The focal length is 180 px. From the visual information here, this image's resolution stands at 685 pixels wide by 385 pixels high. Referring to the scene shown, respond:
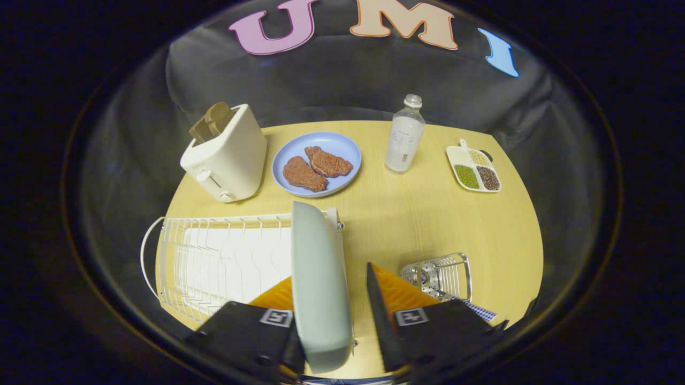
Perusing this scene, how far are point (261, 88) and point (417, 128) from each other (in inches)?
21.61

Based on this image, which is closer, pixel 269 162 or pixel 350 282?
pixel 350 282

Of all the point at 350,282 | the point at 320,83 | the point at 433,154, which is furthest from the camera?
the point at 320,83

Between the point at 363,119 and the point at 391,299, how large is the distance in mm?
652

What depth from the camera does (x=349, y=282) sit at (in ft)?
0.873

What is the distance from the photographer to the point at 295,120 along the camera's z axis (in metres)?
0.602

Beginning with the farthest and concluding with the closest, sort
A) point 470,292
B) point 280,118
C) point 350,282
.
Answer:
point 280,118, point 350,282, point 470,292

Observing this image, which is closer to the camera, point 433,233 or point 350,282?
point 350,282

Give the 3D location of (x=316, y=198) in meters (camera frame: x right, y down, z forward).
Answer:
(-0.061, -0.003, 0.353)

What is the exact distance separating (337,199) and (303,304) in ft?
0.943

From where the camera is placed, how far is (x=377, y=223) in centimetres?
31.9

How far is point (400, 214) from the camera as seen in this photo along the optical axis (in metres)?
0.325

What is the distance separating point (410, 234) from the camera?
0.304 metres

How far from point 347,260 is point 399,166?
0.239 m

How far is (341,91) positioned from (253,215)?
0.510m

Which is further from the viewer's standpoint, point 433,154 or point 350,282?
point 433,154

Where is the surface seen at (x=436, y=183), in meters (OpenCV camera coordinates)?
(0.205, -0.041, 0.359)

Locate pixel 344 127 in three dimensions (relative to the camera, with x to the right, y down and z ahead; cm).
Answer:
(-0.4, -24.2, 47.6)

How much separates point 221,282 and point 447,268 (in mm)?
441

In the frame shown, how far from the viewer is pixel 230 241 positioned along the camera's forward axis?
29.2 cm

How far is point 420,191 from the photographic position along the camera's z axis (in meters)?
0.350

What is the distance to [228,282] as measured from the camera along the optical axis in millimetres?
248

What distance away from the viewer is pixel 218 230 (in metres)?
0.305
